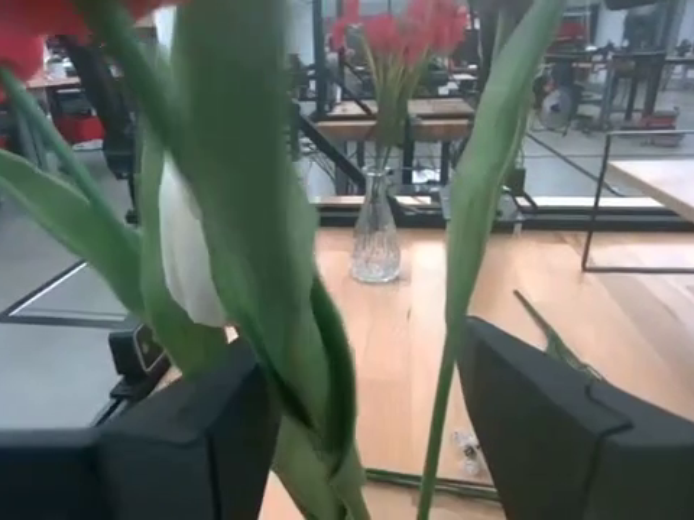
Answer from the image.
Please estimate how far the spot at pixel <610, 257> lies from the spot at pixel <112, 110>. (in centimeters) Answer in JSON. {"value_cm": 80.1}
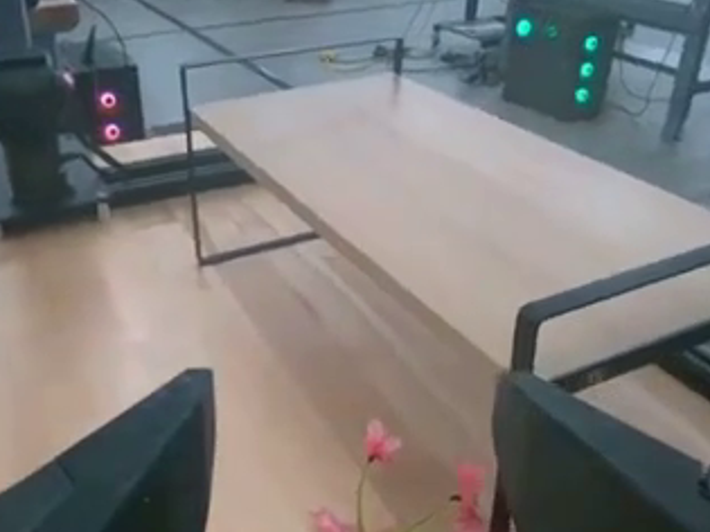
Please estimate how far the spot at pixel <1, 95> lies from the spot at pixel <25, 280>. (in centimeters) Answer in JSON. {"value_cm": 17.7}
